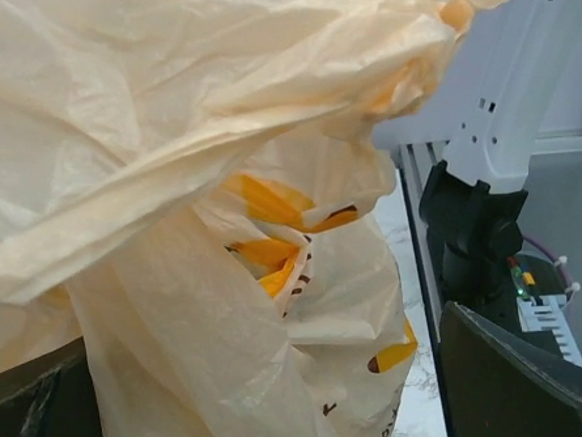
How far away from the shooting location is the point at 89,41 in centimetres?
7.8

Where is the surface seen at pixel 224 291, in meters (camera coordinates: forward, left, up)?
(0.105, 0.014, -0.015)

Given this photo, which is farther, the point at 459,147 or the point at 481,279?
the point at 481,279

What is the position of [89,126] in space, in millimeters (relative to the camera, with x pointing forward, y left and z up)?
(75, 29, 13)

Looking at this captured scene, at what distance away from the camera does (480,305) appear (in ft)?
1.695

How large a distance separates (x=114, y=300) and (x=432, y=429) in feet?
1.318

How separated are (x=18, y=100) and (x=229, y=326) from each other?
5.6cm

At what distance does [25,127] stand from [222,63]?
33 millimetres

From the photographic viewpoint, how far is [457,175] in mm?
452

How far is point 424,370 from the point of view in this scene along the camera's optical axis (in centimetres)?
47.8

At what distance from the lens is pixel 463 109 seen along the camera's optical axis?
765 millimetres

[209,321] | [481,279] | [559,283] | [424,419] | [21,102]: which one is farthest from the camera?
[559,283]

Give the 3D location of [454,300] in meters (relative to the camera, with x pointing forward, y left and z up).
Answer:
(0.524, -0.170, -0.085)

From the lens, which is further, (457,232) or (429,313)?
(429,313)

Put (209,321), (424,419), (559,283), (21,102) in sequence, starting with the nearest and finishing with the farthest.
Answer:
(21,102)
(209,321)
(424,419)
(559,283)

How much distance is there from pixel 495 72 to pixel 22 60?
406 millimetres

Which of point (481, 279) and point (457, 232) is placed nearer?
point (457, 232)

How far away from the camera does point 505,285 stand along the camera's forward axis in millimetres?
530

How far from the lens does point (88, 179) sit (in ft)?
0.261

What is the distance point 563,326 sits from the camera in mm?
496

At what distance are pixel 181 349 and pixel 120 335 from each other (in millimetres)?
14

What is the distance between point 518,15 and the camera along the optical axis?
39.0 cm
